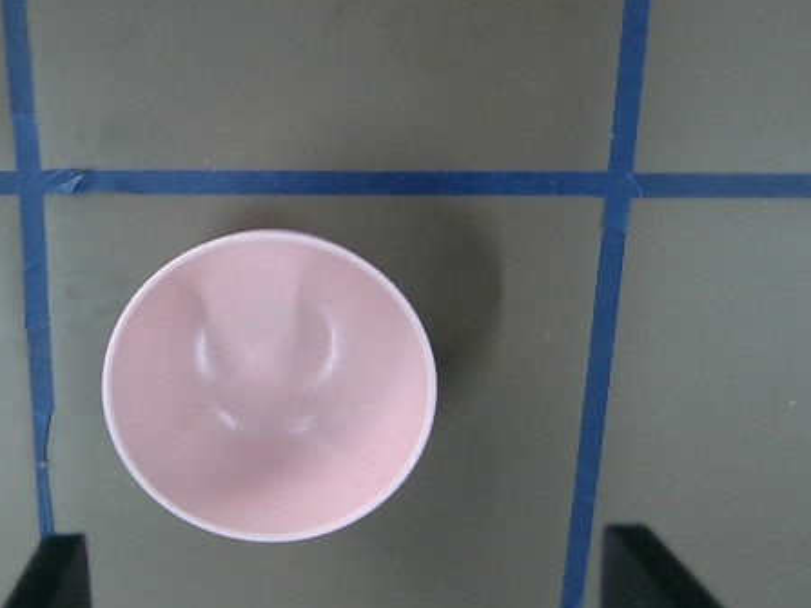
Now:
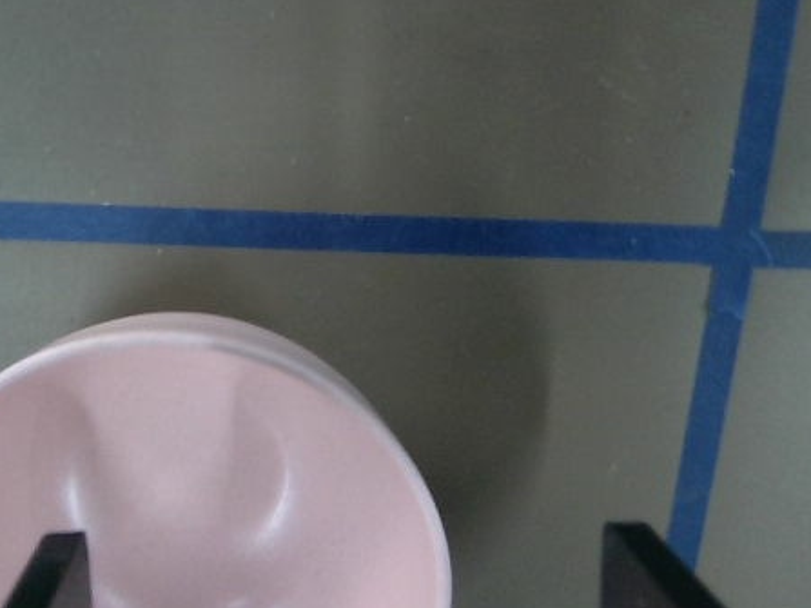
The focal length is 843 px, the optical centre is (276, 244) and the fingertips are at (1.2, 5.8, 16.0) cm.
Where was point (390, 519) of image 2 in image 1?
[401, 354]
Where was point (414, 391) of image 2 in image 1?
[415, 285]
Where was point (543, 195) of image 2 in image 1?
[492, 155]
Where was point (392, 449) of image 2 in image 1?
[403, 305]
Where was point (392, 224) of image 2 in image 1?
[397, 176]
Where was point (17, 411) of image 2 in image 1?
[168, 298]
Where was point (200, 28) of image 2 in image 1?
[274, 57]
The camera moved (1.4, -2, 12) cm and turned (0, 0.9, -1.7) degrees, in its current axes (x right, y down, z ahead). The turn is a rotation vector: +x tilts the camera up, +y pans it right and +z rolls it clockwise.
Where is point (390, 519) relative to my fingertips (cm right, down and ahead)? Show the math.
In image 1: (401, 354)
Lens distortion: small
Corrected for the turn = (401, 354) rotated by (0, -0.9, 1.7) degrees = (384, 357)
Disparity in y = 357 − 519 = -162 px
Pixels from centre = 357 − 244 = 113 px
Depth = (focal length × move down − pixels from centre × move ahead) / disparity = (843 × (-2) − 113 × 12) / (-162) = (-1686 − 1356) / (-162) = -3042 / (-162) = 18.8 cm
Right of the camera = (x − centre x) × depth / focal length = (390 − 276) × 18.8 / 843 = 2.5 cm
Down from the camera = (y − centre y) × depth / focal length = (519 − 244) × 18.8 / 843 = 6.1 cm
From the fingertips = (right, down, depth) − fingertips = (2.5, 6.1, 18.8) − (1.2, 5.8, 16.0) = (1.3, 0.3, 2.8) cm
Between the fingers? no
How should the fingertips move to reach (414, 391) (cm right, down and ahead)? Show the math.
In image 1: (415, 285)
Lens distortion: small
Corrected for the turn = (415, 285) rotated by (0, -0.9, 1.7) degrees = (400, 289)
Disparity in y = 289 − 391 = -102 px
Pixels from centre = 289 − 244 = 45 px
Depth = (focal length × move down − pixels from centre × move ahead) / disparity = (843 × (-2) − 45 × 12) / (-102) = (-1686 − 540) / (-102) = -2226 / (-102) = 21.8 cm
Right of the camera = (x − centre x) × depth / focal length = (414 − 276) × 21.8 / 843 = 3.6 cm
Down from the camera = (y − centre y) × depth / focal length = (391 − 244) × 21.8 / 843 = 3.8 cm
From the fingertips = (right, down, depth) − fingertips = (3.6, 3.8, 21.8) − (1.2, 5.8, 16.0) = (2.4, -2.0, 5.8) cm
Between the fingers? no
